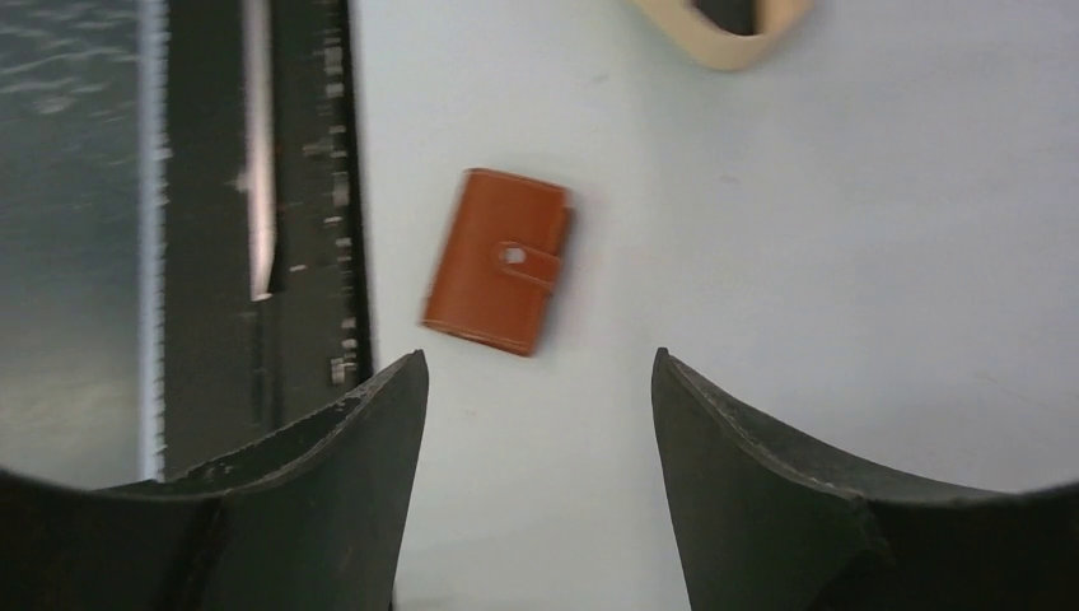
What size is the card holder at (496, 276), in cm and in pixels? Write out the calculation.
Real size ≈ 10.6 cm
Edge pixels: (476, 341), (526, 177)
Size in the image = √((526 − 476)² + (341 − 177)²) = 171 px
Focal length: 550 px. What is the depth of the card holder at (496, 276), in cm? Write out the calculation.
Depth = focal length × real size / size in the image = 550 × 10.6 / 171 = 34.1 cm
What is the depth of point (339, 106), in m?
0.375
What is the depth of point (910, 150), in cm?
38.5
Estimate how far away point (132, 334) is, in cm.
33.9
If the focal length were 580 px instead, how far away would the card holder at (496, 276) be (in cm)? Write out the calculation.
Depth = focal length × real size / size in the image = 580 × 10.6 / 171 = 36.0 cm
